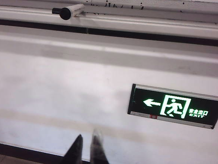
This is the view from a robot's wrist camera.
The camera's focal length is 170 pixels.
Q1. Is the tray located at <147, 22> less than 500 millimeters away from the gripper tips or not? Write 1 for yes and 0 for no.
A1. 1

